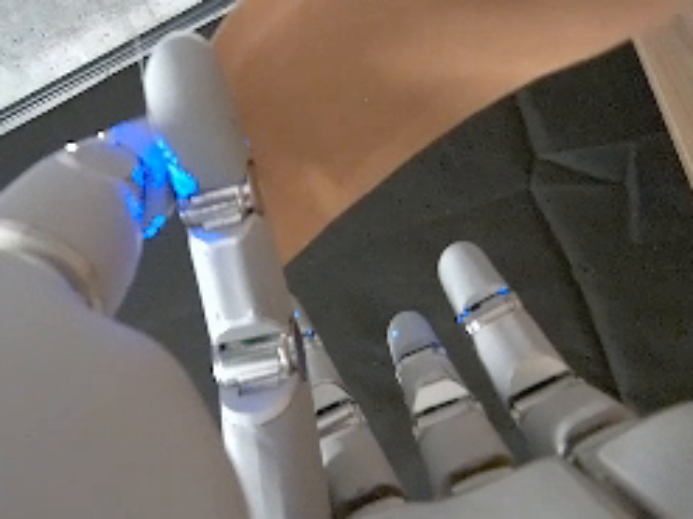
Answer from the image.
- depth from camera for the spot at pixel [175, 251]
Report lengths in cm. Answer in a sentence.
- The spot at pixel [175, 251] sits 69.8 cm from the camera.
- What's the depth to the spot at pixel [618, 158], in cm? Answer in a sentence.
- The depth of the spot at pixel [618, 158] is 61.0 cm.
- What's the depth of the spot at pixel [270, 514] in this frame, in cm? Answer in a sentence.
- The spot at pixel [270, 514] has a depth from the camera of 10.4 cm.
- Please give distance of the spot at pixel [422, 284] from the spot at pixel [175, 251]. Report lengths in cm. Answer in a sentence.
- Going straight from the spot at pixel [422, 284] to the spot at pixel [175, 251] covers 28.3 cm.
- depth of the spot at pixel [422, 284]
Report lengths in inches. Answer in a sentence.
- The spot at pixel [422, 284] has a depth from the camera of 23.7 in.
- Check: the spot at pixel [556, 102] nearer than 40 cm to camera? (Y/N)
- N
